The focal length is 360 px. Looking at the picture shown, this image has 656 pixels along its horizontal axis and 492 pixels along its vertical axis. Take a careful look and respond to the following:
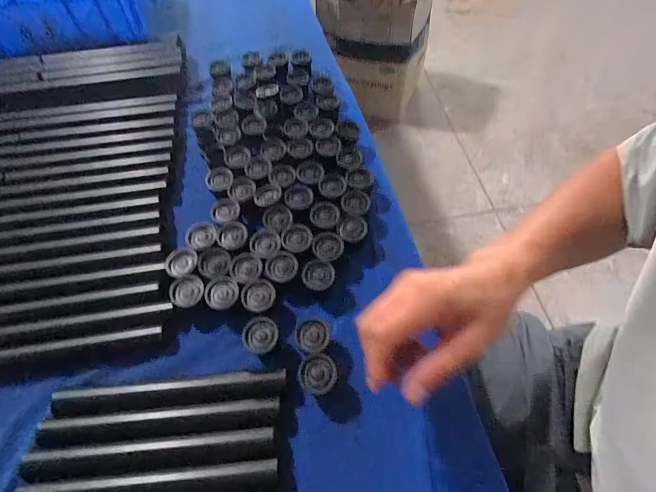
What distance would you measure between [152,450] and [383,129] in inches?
54.09

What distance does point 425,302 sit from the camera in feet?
0.848

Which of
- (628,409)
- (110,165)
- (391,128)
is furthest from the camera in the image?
(391,128)

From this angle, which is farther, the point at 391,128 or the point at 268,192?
the point at 391,128

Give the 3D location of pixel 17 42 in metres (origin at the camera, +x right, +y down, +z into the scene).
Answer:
(-0.487, -0.320, 0.571)

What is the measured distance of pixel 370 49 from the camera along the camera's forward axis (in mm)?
1249

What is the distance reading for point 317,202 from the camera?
44.3 cm

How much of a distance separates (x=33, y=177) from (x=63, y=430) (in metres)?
0.339

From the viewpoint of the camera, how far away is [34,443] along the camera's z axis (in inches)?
12.90

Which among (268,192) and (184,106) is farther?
(184,106)

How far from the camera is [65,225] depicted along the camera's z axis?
1.471ft

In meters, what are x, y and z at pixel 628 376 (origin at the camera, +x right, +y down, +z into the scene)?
(0.233, 0.101, 0.283)

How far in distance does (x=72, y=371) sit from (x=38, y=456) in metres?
0.075

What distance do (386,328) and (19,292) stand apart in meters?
0.409

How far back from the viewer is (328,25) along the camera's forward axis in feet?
3.708

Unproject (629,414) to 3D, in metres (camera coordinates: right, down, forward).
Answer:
(0.234, 0.131, 0.283)

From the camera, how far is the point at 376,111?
56.87 inches

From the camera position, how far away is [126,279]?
40.8 centimetres

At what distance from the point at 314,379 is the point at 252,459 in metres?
0.083

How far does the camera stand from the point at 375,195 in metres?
0.461

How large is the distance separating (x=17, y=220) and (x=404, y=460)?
523 mm

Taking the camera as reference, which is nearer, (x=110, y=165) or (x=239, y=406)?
(x=239, y=406)

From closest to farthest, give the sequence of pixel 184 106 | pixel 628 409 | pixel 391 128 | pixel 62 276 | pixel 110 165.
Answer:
1. pixel 628 409
2. pixel 62 276
3. pixel 110 165
4. pixel 184 106
5. pixel 391 128
